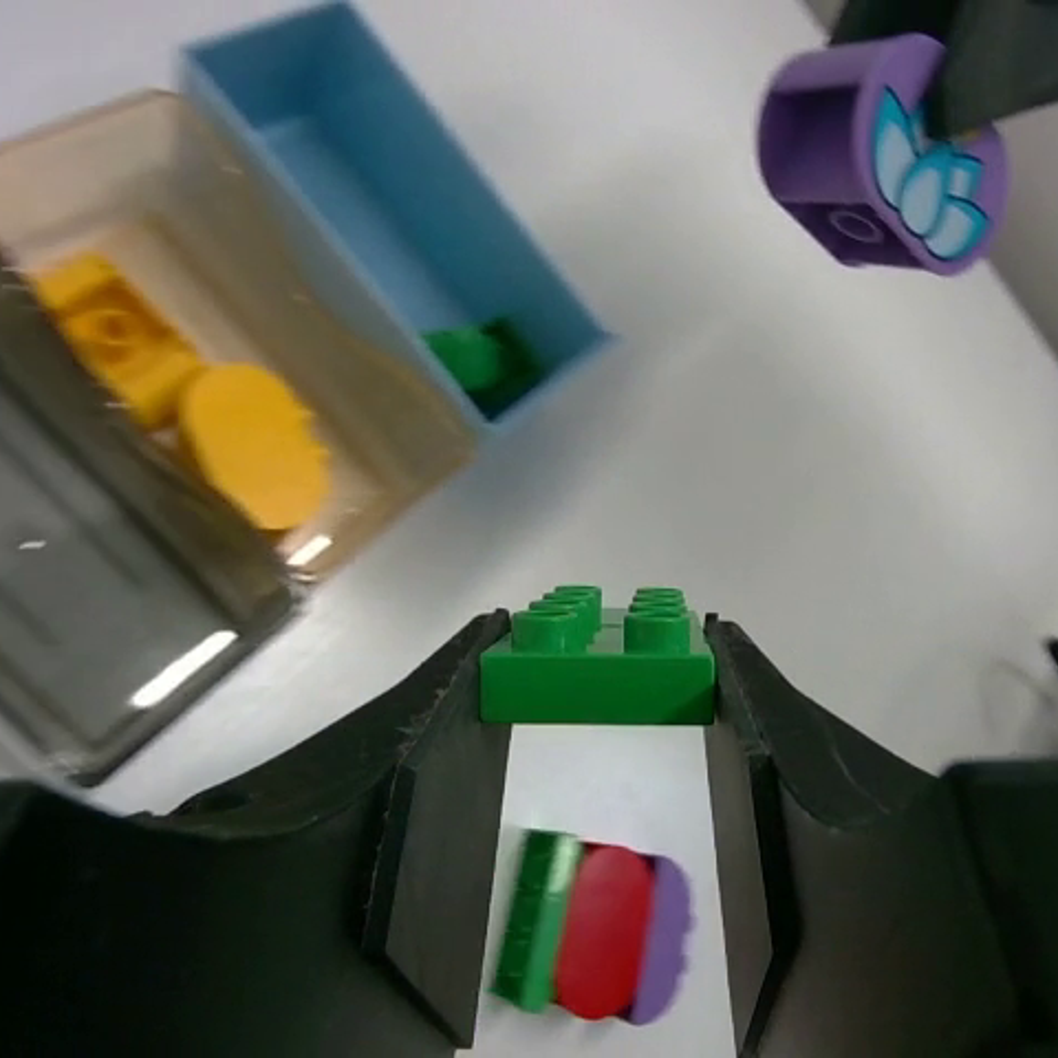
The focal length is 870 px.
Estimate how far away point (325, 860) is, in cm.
6.3
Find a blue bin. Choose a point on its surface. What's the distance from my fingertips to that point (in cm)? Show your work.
Where the fingertips would meet: pixel (606, 638), depth: about 14.9 cm
Blue bin: pixel (413, 252), depth: about 39.2 cm
Forward = object depth - fingertip depth = 39.2 - 14.9 = 24.3 cm
Right of the fingertips: about -9.9 cm
Down from the fingertips: about -14.5 cm
Total distance = sqrt(forward^2 + right^2 + down^2) = sqrt(24.3^2 + (-9.9)^2 + (-14.5)^2) = 30.0 cm
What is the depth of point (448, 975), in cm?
10.0
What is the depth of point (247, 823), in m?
0.064
